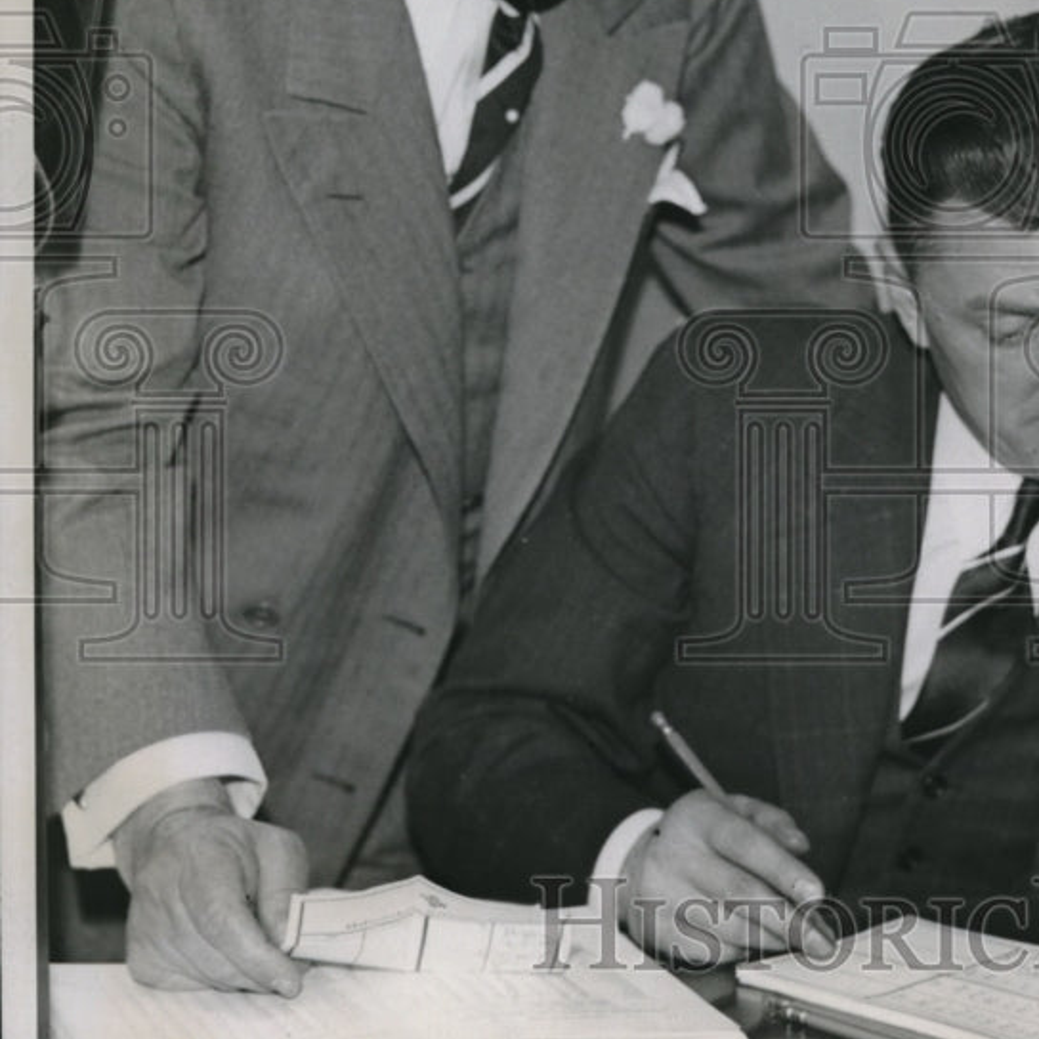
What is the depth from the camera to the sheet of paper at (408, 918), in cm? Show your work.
Edges: (287, 925), (577, 925)
Actual size across the view ≈ 15.7 cm
Size in pixels = 577 - 287 = 290 px
Focal length ≈ 4630 px
Depth = focal length * actual size / size in pixels = 4630 * 15.7 / 290 = 250.7 cm
